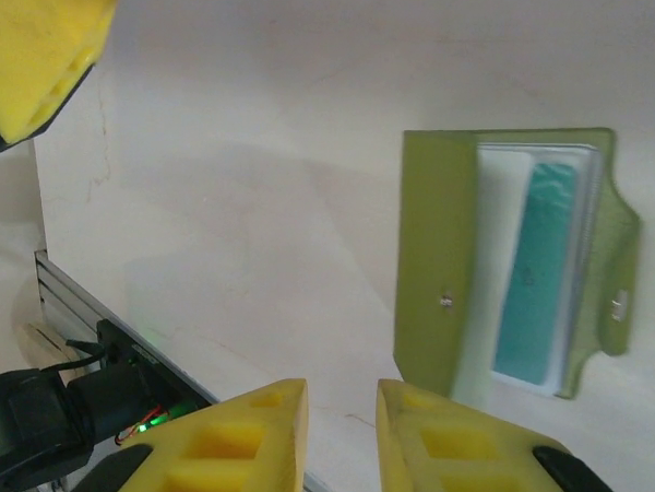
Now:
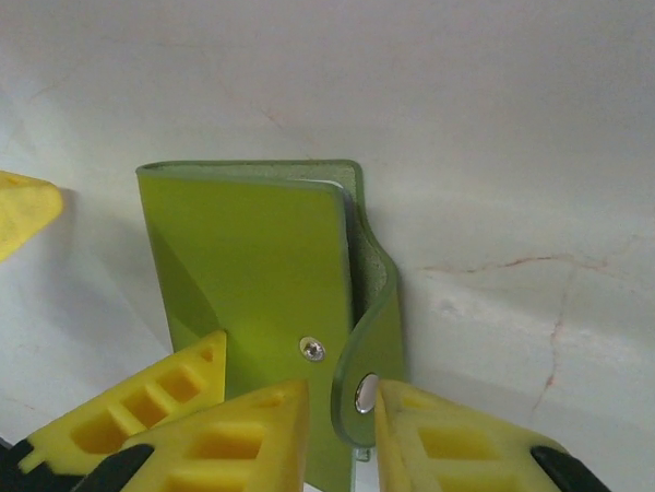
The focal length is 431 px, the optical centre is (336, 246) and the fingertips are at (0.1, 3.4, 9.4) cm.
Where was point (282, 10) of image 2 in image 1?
[563, 12]
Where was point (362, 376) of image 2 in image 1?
[612, 295]
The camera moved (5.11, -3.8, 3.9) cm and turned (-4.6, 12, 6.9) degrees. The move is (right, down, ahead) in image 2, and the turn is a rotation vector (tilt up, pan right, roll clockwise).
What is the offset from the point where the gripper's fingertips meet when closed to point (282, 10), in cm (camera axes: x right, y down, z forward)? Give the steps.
Same point in image 1: (563, 12)
Lens distortion: small
With the camera's turn undone = (563, 12) rotated by (4.6, -12, -6.9) degrees = (436, -34)
Shift in x = 436 − 282 = 154 px
Pixels from centre = 436 − 336 = 100 px
Depth = (focal length × move right − pixels from centre × move ahead) / shift = (431 × 5.11 − 100 × 3.9) / 154 = (2202.41 − 390) / 154 = 1812.41 / 154 = 11.8 cm
Right of the camera = (x − centre x) × depth / focal length = (282 − 336) × 11.8 / 431 = -1.5 cm
Down from the camera = (y − centre y) × depth / focal length = (10 − 246) × 11.8 / 431 = -6.5 cm
Offset = (right, down, depth) − fingertips = (-1.5, -6.5, 11.8) − (0.1, 3.4, 9.4) = (-1.6, -9.9, 2.4) cm
If I closed now, would that point be between the fingertips? no
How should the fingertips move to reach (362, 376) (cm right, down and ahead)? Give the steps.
Same point in image 1: (612, 295)
Lens distortion: small
With the camera's turn undone = (612, 295) rotated by (4.6, -12, -6.9) degrees = (499, 232)
Shift in y = 232 − 376 = -144 px
Pixels from centre = 232 − 246 = -14 px
Depth = (focal length × move down − pixels from centre × move ahead) / shift = (431 × (-3.8) − (-14) × 3.9) / (-144) = (-1637.8 − (-54.6)) / (-144) = -1583.2 / (-144) = 11.0 cm
Right of the camera = (x − centre x) × depth / focal length = (362 − 336) × 11.0 / 431 = 0.7 cm
Down from the camera = (y − centre y) × depth / focal length = (376 − 246) × 11.0 / 431 = 3.3 cm
Offset = (right, down, depth) − fingertips = (0.7, 3.3, 11.0) − (0.1, 3.4, 9.4) = (0.6, -0.1, 1.6) cm
If I closed now, would that point be between the fingertips? maybe
